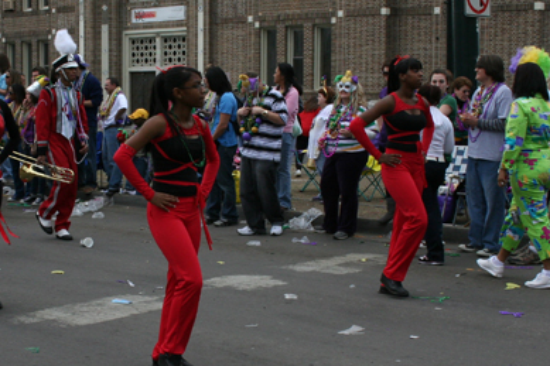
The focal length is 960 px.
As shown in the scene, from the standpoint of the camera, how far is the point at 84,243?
11.3m

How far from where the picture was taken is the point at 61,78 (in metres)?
11.9

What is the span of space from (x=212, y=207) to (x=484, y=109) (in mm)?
4586

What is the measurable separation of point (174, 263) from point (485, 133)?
5.52 m

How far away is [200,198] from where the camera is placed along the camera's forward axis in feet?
20.3

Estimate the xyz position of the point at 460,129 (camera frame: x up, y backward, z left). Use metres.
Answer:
(0.75, -13.64, -2.58)

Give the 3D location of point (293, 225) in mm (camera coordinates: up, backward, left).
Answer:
(-584, -13195, -248)

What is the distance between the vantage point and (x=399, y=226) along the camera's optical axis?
28.4 feet

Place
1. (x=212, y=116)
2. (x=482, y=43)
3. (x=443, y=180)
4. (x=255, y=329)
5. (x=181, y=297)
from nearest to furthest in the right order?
(x=181, y=297)
(x=255, y=329)
(x=443, y=180)
(x=212, y=116)
(x=482, y=43)

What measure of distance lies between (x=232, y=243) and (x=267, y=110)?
1.81m

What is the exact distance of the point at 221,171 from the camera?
42.1 ft

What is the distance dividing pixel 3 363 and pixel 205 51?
90.6 feet

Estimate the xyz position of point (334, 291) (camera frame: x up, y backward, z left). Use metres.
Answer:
(-1.00, -8.81, -0.54)

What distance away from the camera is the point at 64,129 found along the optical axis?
11837 mm

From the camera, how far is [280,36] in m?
31.6

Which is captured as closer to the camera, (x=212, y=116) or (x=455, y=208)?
(x=455, y=208)

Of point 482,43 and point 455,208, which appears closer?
point 455,208

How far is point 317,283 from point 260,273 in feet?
2.29

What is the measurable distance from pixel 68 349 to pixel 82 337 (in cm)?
38

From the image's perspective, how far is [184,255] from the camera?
5.92 meters

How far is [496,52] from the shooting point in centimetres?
2791

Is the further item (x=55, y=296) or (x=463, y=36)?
(x=463, y=36)

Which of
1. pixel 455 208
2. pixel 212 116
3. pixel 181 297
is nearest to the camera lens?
pixel 181 297
